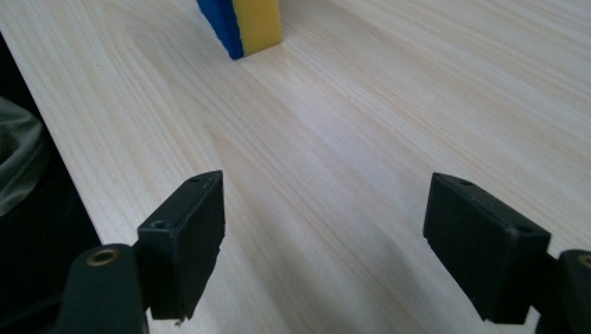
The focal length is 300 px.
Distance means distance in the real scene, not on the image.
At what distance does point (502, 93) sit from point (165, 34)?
205mm

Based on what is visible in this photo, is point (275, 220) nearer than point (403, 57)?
Yes

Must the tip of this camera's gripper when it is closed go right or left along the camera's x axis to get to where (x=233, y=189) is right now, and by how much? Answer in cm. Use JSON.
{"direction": "left", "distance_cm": 3.7}

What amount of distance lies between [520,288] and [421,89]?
11.7cm

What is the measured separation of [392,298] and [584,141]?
119 millimetres

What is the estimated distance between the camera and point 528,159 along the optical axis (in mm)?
137

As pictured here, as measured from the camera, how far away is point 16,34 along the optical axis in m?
0.21

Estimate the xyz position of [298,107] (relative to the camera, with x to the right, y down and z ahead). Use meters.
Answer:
(0.002, -0.031, 0.161)

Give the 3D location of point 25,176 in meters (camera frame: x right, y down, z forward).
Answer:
(-0.244, 0.009, 0.273)

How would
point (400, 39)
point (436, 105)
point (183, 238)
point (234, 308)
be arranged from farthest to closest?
point (400, 39) > point (436, 105) > point (234, 308) > point (183, 238)

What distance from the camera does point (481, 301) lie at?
0.07 meters

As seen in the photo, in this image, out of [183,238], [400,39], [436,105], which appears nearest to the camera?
[183,238]

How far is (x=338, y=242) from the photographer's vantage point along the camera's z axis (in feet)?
0.41

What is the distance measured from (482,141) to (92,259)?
0.16 m

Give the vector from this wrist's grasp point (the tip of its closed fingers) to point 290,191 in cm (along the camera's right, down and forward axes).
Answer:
(-1.1, 0.5, 2.5)

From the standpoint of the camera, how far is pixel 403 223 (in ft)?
0.42

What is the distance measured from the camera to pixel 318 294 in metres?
0.12

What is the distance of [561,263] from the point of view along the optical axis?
0.06 m

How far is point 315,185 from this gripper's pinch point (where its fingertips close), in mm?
26

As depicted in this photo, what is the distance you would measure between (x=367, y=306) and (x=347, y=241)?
25 millimetres

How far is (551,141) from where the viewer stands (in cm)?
14.1

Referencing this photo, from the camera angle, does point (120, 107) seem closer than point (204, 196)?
No

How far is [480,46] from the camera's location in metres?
0.17

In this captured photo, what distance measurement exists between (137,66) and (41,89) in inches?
2.29

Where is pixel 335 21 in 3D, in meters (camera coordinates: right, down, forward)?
(0.026, -0.093, 0.193)

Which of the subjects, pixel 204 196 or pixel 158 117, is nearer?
pixel 204 196

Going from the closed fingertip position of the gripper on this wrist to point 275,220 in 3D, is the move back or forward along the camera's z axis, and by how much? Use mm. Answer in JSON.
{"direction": "forward", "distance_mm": 19}
